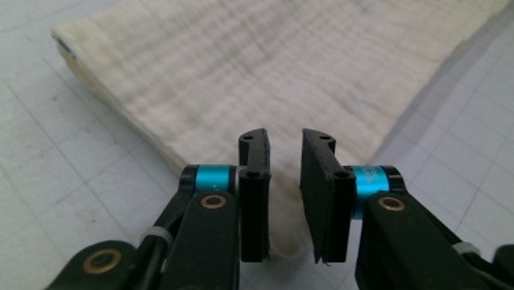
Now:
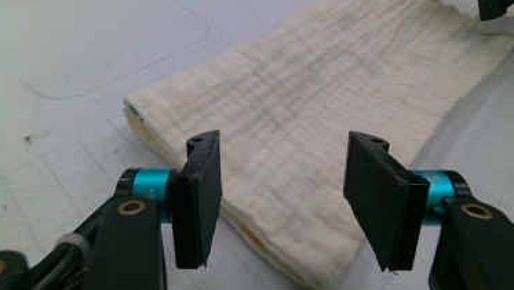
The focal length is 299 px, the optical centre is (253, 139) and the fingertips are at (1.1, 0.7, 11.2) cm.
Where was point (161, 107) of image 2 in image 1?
[100, 42]
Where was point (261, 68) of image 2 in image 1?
out of view
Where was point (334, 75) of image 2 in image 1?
[318, 10]
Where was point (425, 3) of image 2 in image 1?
out of view
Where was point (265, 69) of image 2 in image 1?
[234, 0]
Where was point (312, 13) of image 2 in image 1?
out of view
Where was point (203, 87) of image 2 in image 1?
[154, 19]
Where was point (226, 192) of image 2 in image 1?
[181, 147]
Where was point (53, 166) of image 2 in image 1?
out of view
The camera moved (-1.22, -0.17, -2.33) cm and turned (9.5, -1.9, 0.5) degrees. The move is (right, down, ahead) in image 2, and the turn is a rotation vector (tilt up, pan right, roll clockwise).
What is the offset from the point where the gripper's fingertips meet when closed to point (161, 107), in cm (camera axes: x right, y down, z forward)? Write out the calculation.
Match in image 1: (100, 42)
Lens distortion: small
Without the rotation = (100, 42) rotated by (-9.5, 1.9, -0.5) degrees = (117, 97)
Shift in x = 117 − 161 = -44 px
Pixels from centre = 117 − 253 = -136 px
Depth = (focal length × move right − pixels from centre × move ahead) ÷ shift = (299 × (-1.22) − (-136) × (-2.33)) ÷ (-44) = (-364.78 − 316.88) ÷ (-44) = -681.66 ÷ (-44) = 15.5 cm
Right of the camera = (x − centre x) × depth ÷ focal length = (161 − 253) × 15.5 ÷ 299 = -4.8 cm
Down from the camera = (y − centre y) × depth ÷ focal length = (107 − 139) × 15.5 ÷ 299 = -1.7 cm
Offset = (right, down, depth) − fingertips = (-4.8, -1.7, 15.5) − (1.1, 0.7, 11.2) = (-5.9, -2.4, 4.3) cm
Between the fingers? no
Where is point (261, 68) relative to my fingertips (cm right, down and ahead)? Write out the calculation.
Match in image 1: out of view, so can't triangulate
Depth ≈ 19.2 cm
Right of the camera = (x − centre x) × depth ÷ focal length = (261 − 253) × 19.2 ÷ 299 = 0.5 cm
Down from the camera = (y − centre y) × depth ÷ focal length = (68 − 139) × 19.2 ÷ 299 = -4.6 cm
Offset = (right, down, depth) − fingertips = (0.5, -4.6, 19.2) − (1.1, 0.7, 11.2) = (-0.6, -5.3, 8.0) cm
Between the fingers? no
